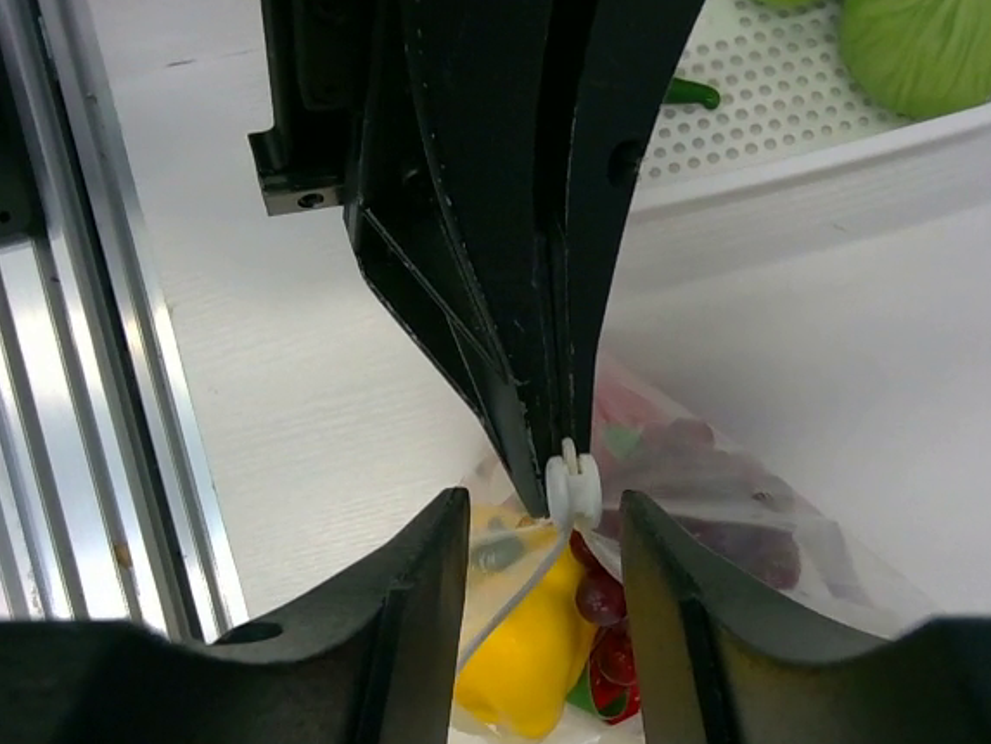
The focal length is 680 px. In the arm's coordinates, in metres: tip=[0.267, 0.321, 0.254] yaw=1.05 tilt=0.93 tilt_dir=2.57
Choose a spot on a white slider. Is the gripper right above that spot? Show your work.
White slider: at (575, 485)
Where the gripper would land: (540, 501)
Gap right in the picture ≈ 0.007 m
Gap up in the picture ≈ 0.003 m
Picture right, in the arm's axes = (cos(yaw), sin(yaw)) = (cos(1.05), sin(1.05)) = (0.498, 0.867)
Picture up, in the arm's axes = (-sin(yaw), cos(yaw)) = (-0.867, 0.498)
Move = gap right × picture right + gap up × picture up = 0.007 × (0.498, 0.867) + 0.003 × (-0.867, 0.498) = (0.001, 0.008) m
Target = tip + move = (0.267, 0.321) + (0.001, 0.008) = (0.268, 0.329) m
Distance to move = √(0.001² + 0.008²) = 0.008 m
Lined up (within 0.02 m)? 0.008 < 0.02, so yes
